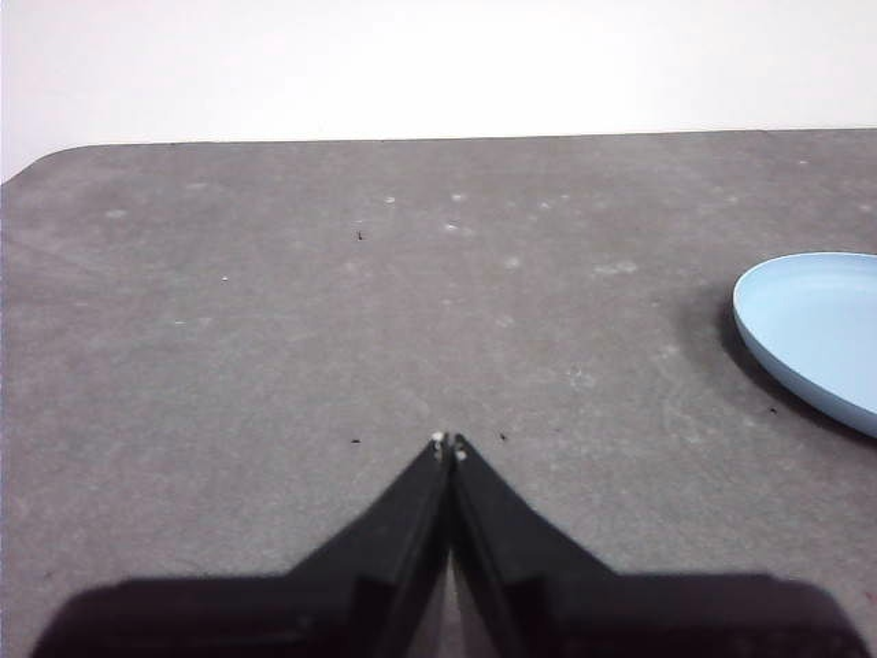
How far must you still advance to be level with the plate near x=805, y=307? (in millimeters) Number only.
274
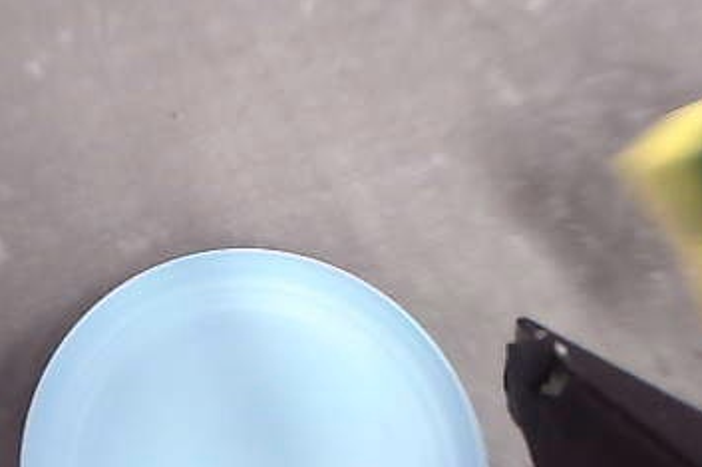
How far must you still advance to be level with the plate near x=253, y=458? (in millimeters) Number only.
234
